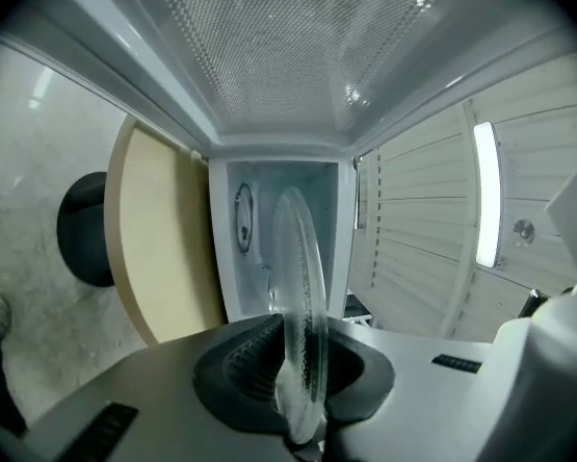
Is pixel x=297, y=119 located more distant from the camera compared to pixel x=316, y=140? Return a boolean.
False
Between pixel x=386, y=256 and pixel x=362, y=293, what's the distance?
Around 117.4 centimetres
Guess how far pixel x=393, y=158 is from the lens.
Around 247.8 centimetres
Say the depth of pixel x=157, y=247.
Around 13.9 centimetres
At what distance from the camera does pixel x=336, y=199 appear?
Around 26.7 centimetres
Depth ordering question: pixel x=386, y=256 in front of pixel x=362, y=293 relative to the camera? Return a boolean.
True
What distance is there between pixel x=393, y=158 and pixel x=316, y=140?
Around 322.5 centimetres
